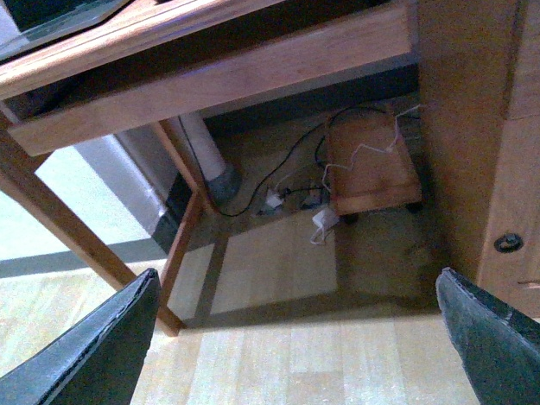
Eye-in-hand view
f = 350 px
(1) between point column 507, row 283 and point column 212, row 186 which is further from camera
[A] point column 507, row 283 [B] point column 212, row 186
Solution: [B]
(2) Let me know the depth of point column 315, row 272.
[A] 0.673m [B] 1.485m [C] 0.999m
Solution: [C]
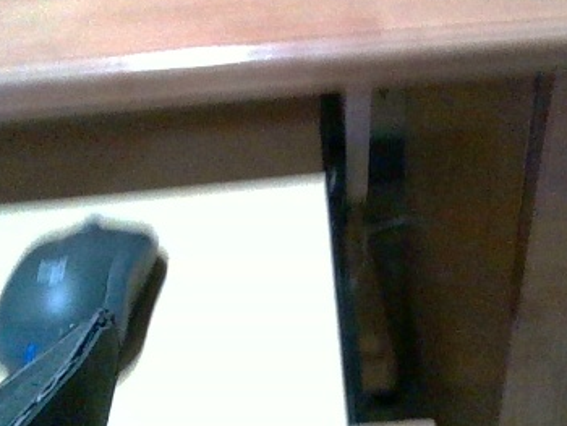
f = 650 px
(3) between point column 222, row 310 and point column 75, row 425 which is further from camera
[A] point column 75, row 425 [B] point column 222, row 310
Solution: [B]
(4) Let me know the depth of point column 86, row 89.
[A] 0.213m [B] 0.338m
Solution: [B]
